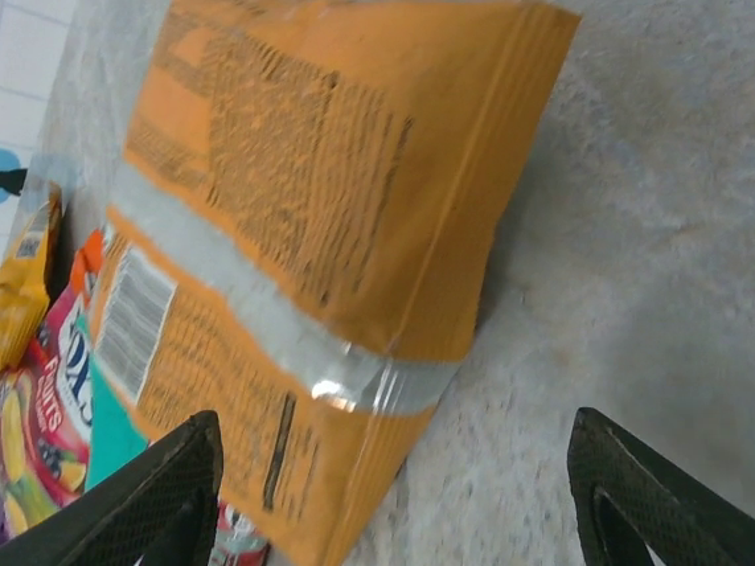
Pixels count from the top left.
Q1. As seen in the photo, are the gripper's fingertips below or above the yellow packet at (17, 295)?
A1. Below.

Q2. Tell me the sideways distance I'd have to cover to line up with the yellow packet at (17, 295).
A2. 24.3cm left.

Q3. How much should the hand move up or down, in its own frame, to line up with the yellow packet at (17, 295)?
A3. 9.9cm down.

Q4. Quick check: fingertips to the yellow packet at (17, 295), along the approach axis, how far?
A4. 21.2cm.

